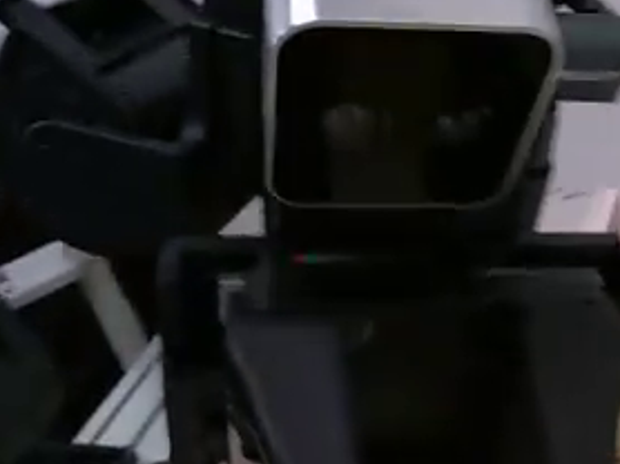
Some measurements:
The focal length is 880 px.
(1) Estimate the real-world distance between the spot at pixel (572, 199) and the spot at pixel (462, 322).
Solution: around 65.0cm
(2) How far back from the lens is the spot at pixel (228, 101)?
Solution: around 25.3cm
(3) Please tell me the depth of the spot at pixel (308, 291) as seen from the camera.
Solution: around 16.5cm
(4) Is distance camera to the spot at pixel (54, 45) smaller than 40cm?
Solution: yes
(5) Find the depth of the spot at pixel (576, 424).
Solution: around 14.7cm
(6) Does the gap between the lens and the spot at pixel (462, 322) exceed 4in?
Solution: yes
